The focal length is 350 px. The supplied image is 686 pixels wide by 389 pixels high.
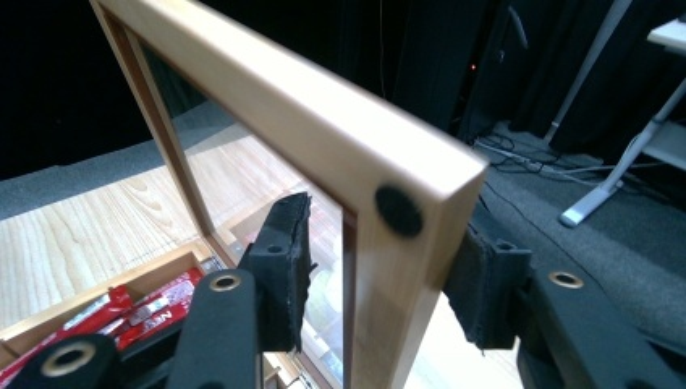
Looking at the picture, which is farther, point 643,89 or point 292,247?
point 643,89

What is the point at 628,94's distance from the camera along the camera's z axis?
5.352 ft

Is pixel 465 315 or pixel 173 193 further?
pixel 173 193

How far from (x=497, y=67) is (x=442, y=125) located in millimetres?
332

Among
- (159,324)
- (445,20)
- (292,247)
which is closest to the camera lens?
(292,247)

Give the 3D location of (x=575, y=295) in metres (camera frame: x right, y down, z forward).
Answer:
(0.041, 0.018, 0.061)

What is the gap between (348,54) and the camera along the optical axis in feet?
4.758

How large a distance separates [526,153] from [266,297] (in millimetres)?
2077

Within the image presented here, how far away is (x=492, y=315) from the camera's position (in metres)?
0.073

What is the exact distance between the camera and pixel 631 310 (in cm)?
117.9

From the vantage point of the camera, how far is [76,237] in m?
0.411

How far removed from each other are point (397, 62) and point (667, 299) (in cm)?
131.4

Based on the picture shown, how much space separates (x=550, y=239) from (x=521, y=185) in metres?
0.343

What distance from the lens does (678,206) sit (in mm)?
1624

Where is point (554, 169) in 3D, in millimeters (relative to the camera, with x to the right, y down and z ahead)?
(1078, -127, 1781)

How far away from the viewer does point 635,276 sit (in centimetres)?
129.0

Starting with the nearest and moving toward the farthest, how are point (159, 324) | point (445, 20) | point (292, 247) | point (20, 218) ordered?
point (292, 247), point (159, 324), point (20, 218), point (445, 20)

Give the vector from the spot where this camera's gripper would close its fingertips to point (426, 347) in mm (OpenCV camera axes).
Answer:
(74, 145, 235)

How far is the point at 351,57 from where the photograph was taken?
57.61 inches

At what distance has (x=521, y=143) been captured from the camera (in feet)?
6.389

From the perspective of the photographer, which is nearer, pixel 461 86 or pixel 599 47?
pixel 461 86

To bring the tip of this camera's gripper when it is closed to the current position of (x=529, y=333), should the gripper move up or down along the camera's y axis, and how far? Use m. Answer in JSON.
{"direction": "down", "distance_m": 0.020}

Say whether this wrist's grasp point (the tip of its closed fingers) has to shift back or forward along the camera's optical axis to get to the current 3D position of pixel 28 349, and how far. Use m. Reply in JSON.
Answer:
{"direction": "forward", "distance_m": 0.150}

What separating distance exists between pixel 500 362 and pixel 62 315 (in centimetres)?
38.3

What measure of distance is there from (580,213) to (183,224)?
63.35 inches

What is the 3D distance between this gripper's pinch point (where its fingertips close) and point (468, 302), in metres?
0.044

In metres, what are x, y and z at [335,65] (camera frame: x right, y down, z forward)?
(-0.028, -0.544, 1.488)
